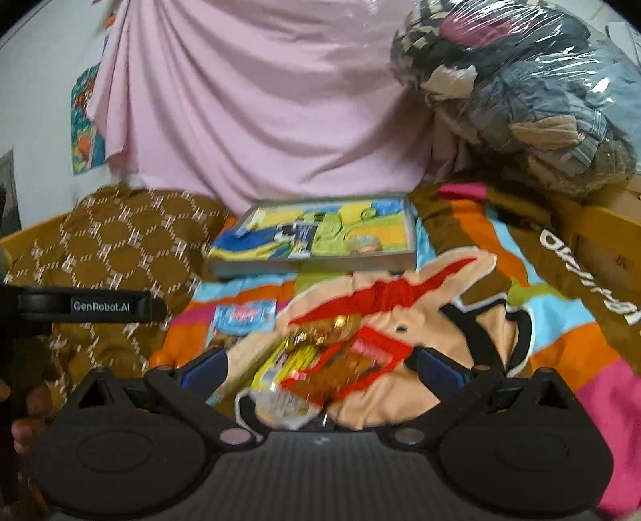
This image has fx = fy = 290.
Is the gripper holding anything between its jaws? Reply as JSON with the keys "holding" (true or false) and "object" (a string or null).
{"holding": false, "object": null}

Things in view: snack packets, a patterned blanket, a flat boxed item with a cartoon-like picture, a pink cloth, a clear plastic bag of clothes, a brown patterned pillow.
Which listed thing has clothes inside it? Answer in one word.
Bag

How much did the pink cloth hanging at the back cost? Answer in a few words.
Can't tell from the photo

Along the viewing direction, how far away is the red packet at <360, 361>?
12.4 inches.

